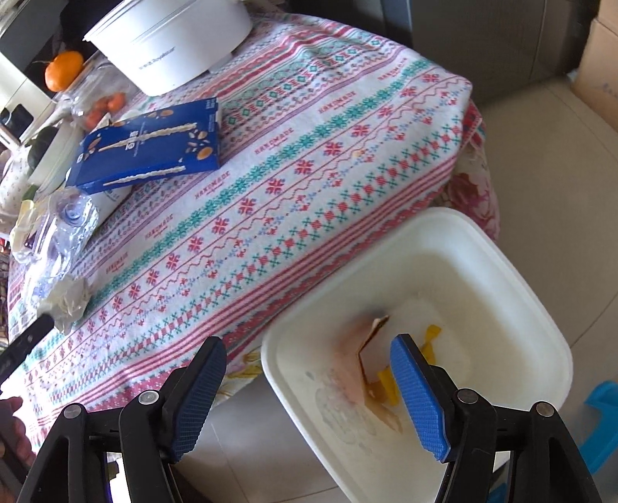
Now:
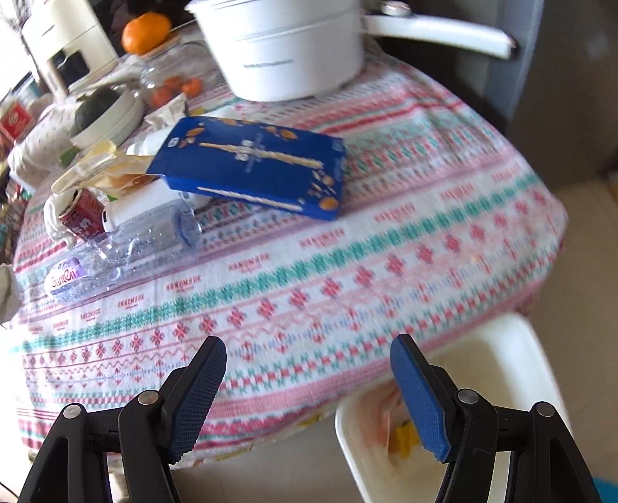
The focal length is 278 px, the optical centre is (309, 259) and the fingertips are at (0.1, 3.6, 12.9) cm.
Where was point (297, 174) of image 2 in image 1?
[175, 140]
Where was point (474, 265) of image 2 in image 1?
[356, 160]
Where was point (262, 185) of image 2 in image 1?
[149, 162]
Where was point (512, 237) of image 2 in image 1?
[399, 122]
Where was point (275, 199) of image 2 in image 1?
[162, 168]
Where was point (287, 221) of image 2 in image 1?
[185, 181]
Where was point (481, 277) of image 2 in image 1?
[363, 169]
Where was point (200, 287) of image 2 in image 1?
[128, 261]
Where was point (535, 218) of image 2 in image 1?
[426, 96]
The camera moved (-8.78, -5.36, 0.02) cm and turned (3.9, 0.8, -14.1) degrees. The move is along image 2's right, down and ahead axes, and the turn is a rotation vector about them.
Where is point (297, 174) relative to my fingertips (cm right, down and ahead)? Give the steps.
In image 1: (175, 140)
Lens distortion: too large to triangulate
Depth ≈ 23.2 cm
Right of the camera ≈ -1.1 cm
Down from the camera ≈ -7.3 cm
Offset = (right, down, depth) - fingertips = (-1.1, -7.3, 23.2) - (0.1, 3.6, 12.9) = (-1.2, -10.9, 10.3) cm
Between the fingers? no
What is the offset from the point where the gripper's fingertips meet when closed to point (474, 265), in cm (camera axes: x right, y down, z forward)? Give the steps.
In image 1: (356, 160)
Lens distortion: too large to triangulate
Depth ≈ 19.8 cm
Right of the camera ≈ 13.5 cm
Down from the camera ≈ 0.5 cm
Offset = (right, down, depth) - fingertips = (13.5, 0.5, 19.8) - (0.1, 3.6, 12.9) = (13.4, -3.1, 6.9) cm
Between the fingers? no
